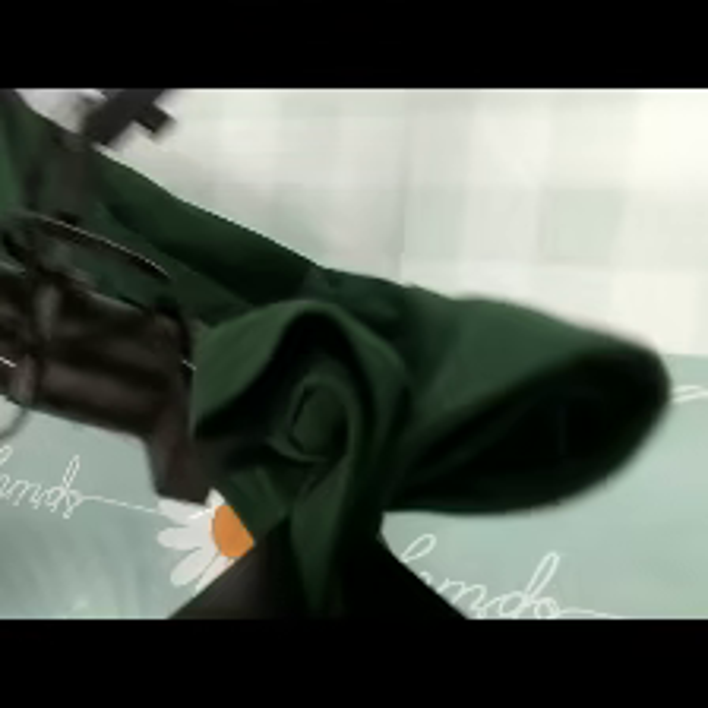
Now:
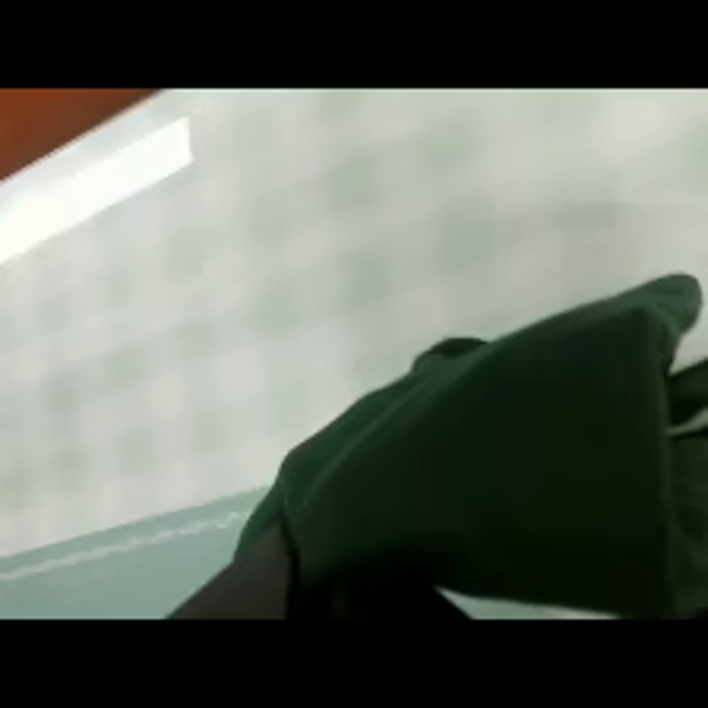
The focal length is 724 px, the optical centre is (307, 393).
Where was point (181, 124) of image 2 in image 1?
out of view
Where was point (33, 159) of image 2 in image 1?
out of view
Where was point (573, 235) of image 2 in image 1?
out of view
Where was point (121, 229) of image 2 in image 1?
out of view
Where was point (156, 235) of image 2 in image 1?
out of view
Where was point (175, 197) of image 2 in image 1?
out of view
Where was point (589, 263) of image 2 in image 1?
out of view
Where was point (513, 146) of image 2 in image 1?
out of view
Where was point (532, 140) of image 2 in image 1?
out of view
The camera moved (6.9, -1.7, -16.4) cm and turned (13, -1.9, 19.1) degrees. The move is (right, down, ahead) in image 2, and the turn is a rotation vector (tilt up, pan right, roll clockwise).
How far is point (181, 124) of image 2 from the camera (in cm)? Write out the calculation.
Same point in image 1: out of view, so can't triangulate
Estimated depth ≈ 66.7 cm
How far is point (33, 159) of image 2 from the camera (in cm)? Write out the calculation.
Same point in image 1: out of view, so can't triangulate
Estimated depth ≈ 75.9 cm
